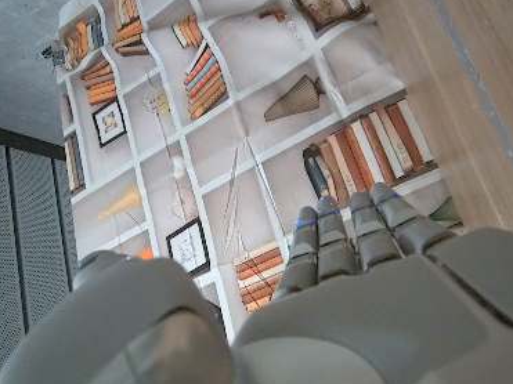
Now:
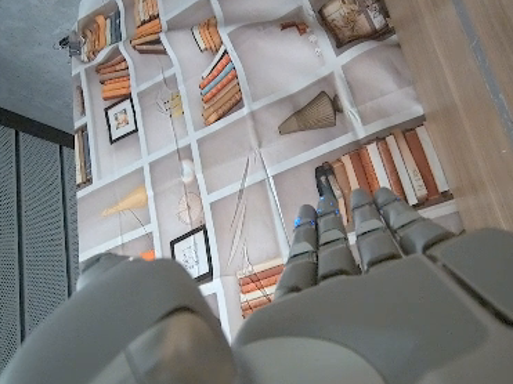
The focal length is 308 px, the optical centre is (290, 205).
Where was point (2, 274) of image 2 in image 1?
[3, 290]
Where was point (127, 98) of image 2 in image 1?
[114, 101]
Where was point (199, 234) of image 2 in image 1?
[194, 226]
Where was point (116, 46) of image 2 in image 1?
[99, 50]
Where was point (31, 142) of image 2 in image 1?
[22, 158]
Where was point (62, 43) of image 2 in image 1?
[45, 53]
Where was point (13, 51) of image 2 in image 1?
out of view
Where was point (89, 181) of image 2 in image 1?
[82, 186]
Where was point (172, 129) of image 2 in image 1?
[160, 127]
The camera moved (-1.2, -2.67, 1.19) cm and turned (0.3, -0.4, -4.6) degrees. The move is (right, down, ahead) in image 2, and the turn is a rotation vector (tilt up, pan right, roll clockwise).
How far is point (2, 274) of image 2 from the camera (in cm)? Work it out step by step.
In image 1: (3, 290)
Lens distortion: small, but non-square pixels can throw off triangulation
Depth by eye ≈ 120.0 cm
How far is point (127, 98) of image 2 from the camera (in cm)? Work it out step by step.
In image 1: (114, 101)
Lens distortion: small, but non-square pixels can throw off triangulation
Depth by eye ≈ 81.9 cm
